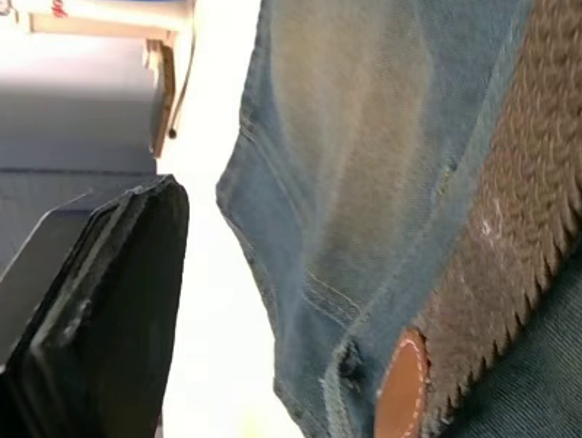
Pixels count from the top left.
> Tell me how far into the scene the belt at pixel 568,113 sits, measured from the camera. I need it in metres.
0.089 metres
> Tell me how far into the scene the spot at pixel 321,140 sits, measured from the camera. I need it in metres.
0.280 metres
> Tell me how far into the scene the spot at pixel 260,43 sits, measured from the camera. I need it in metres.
0.375 metres
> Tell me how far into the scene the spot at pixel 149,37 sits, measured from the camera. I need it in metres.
0.801 metres
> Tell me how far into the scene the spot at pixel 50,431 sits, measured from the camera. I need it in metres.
0.063 metres
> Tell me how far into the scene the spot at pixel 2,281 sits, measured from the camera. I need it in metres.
0.068 metres
